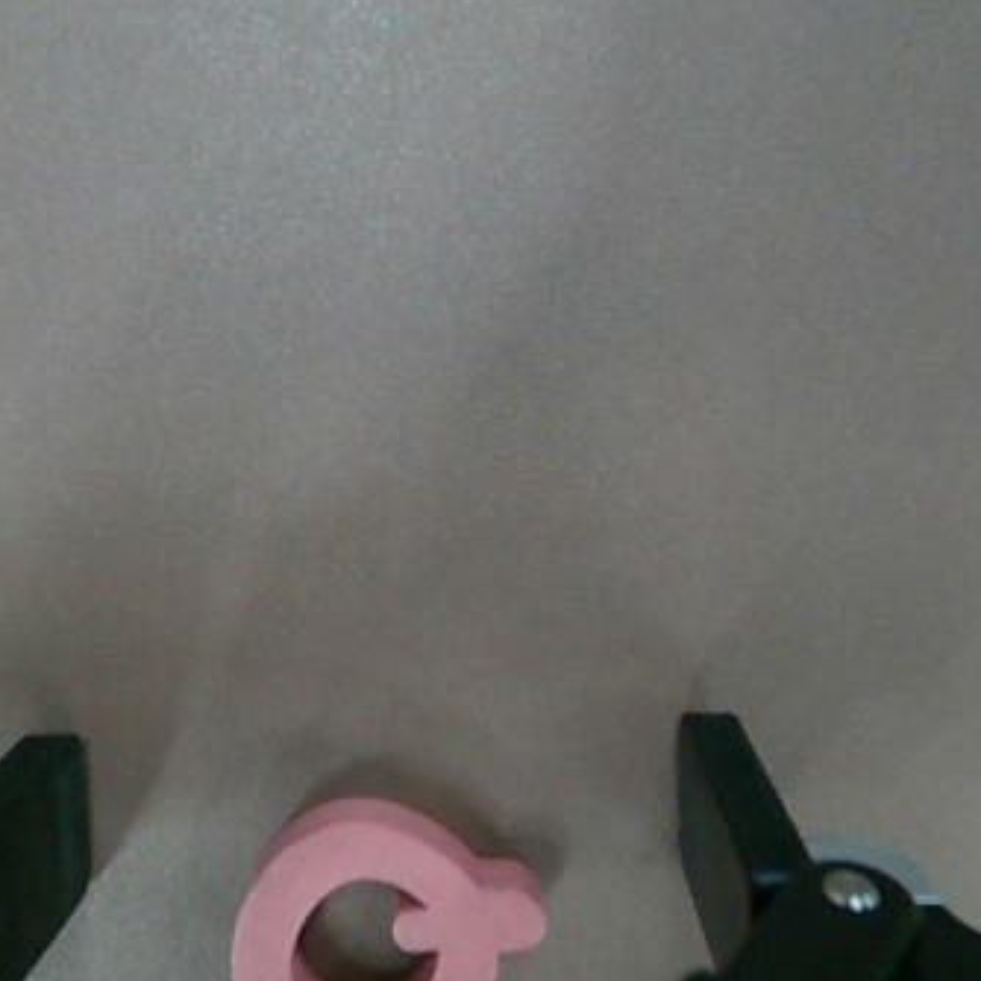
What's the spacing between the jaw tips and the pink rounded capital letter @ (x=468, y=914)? Something like 3.0 centimeters.
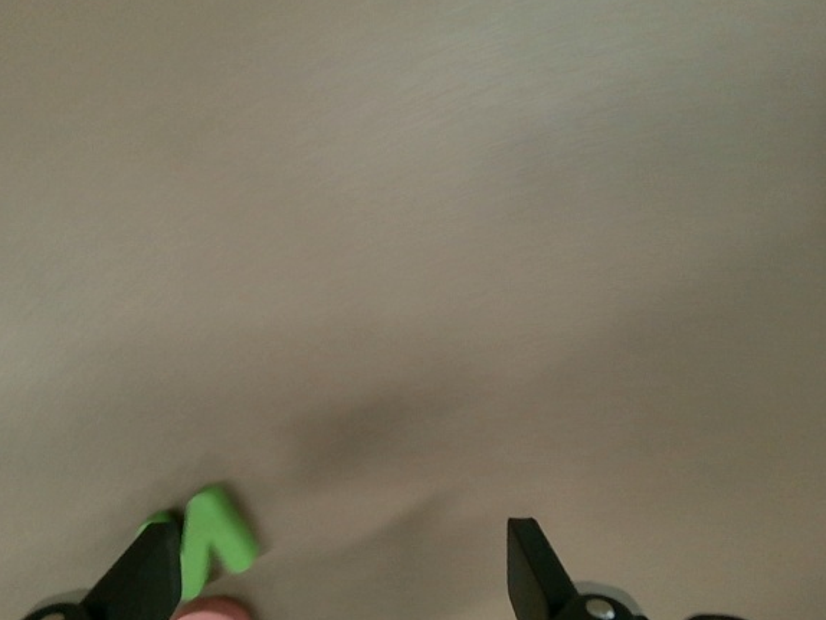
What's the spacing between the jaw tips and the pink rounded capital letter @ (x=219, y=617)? Something like 6.7 centimeters.
